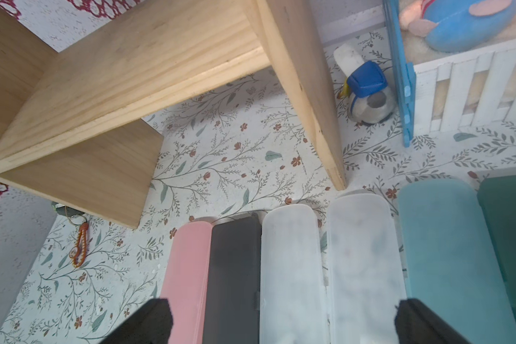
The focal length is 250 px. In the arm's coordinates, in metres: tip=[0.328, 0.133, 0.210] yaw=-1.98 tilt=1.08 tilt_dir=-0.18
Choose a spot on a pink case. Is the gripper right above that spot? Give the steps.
Pink case: pixel (187, 267)
Where the gripper would land: (362, 332)
Offset right in the picture ≈ -0.227 m
Offset up in the picture ≈ 0.073 m
Picture right, in the arm's axes = (cos(yaw), sin(yaw)) = (cos(-1.98), sin(-1.98)) = (-0.398, -0.917)
Picture up, in the arm's axes = (-sin(yaw), cos(yaw)) = (0.917, -0.398)
Move = offset right * picture right + offset up * picture up = -0.227 * (-0.398, -0.917) + 0.073 * (0.917, -0.398) = (0.157, 0.179) m
Target = tip + move = (0.328, 0.133) + (0.157, 0.179) = (0.485, 0.312) m
Length of the move = sqrt(0.157^2 + 0.179^2) = 0.238 m
Lined up (within 0.02 m)? 0.238 >= 0.02, so no
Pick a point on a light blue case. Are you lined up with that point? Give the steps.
Light blue case: pixel (456, 281)
Where the gripper would land: (362, 332)
Offset right in the picture ≈ 0.094 m
Offset up in the picture ≈ 0.037 m
Picture right, in the arm's axes = (cos(yaw), sin(yaw)) = (cos(-1.98), sin(-1.98)) = (-0.398, -0.917)
Picture up, in the arm's axes = (-sin(yaw), cos(yaw)) = (0.917, -0.398)
Move = offset right * picture right + offset up * picture up = 0.094 * (-0.398, -0.917) + 0.037 * (0.917, -0.398) = (-0.003, -0.101) m
Target = tip + move = (0.328, 0.133) + (-0.003, -0.101) = (0.325, 0.032) m
Length of the move = sqrt((-0.003)^2 + (-0.101)^2) = 0.101 m
Lined up (within 0.02 m)? 0.101 >= 0.02, so no
